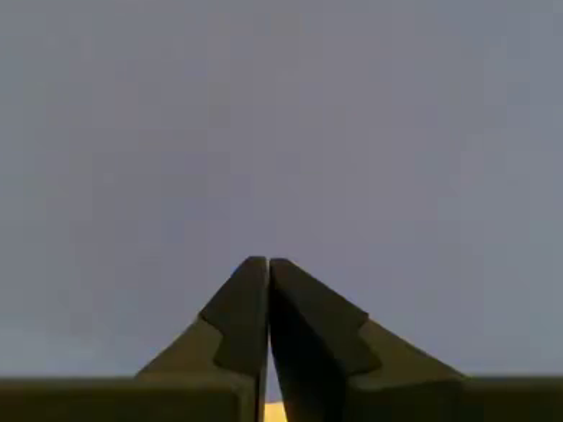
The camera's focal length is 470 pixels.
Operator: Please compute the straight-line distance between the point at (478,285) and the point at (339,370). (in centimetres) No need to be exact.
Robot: approx. 14 cm
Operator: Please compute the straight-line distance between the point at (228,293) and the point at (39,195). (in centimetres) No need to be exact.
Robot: approx. 11 cm
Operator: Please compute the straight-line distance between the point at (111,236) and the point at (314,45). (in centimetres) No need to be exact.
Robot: approx. 10 cm
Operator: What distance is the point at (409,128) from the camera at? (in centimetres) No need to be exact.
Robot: approx. 18 cm
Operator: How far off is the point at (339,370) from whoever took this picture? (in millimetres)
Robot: approx. 62 mm
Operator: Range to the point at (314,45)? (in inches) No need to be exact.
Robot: approx. 7 in
